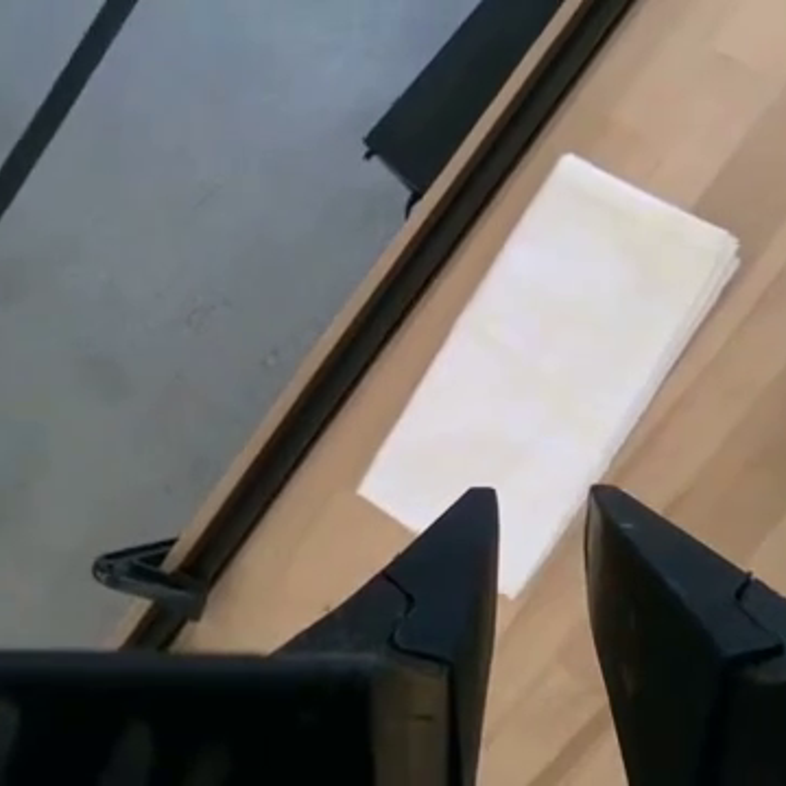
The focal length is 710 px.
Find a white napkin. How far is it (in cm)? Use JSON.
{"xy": [549, 359], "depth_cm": 41.0}
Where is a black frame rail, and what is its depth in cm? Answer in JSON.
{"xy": [409, 271], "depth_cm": 43.8}
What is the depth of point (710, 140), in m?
0.412
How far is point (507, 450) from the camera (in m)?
0.410
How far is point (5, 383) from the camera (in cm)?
146.2
